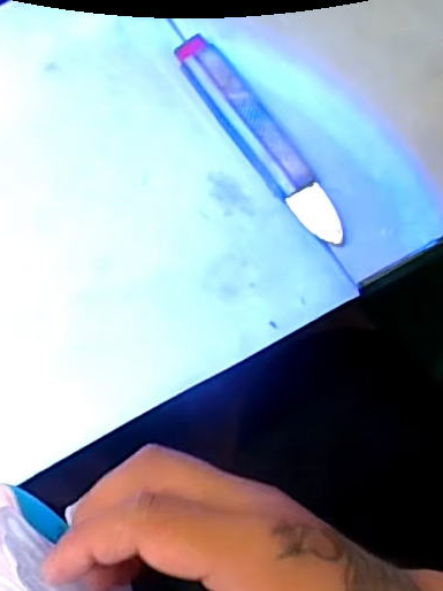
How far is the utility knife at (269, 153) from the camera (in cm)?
41.7
